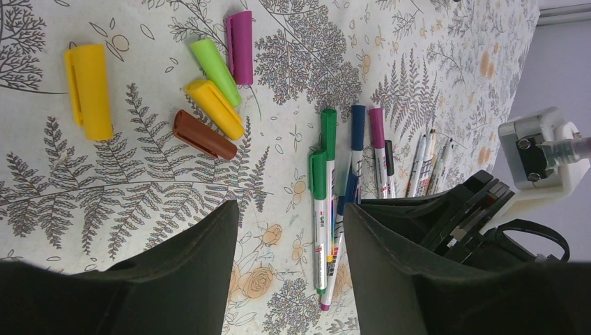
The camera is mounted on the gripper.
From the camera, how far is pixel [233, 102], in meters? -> 0.177 meters
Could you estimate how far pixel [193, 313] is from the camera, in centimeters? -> 8.3 centimeters
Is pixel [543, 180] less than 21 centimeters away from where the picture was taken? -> Yes
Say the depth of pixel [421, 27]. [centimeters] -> 32.8 centimeters
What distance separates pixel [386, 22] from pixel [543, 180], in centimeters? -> 19.6 centimeters
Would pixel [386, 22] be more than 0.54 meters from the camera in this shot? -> No
